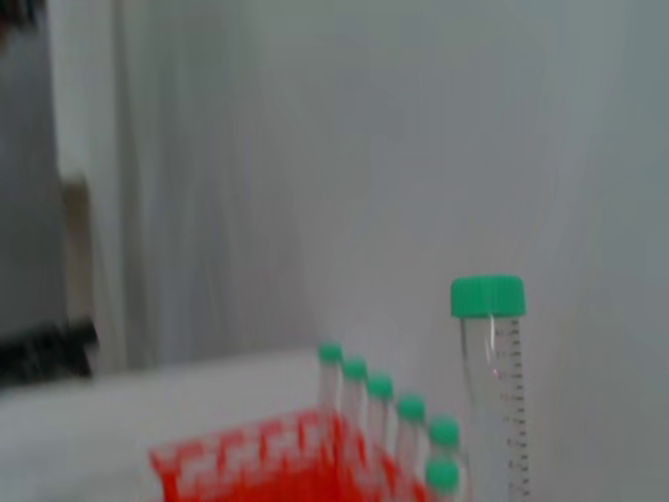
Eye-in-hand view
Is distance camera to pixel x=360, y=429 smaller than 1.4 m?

Yes

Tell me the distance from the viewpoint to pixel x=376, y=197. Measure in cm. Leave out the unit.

74.9

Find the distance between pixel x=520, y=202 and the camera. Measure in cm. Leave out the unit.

57.4

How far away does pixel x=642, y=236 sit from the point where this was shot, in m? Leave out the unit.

0.480

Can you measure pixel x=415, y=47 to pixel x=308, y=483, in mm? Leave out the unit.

451

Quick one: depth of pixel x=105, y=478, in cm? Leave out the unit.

60.9

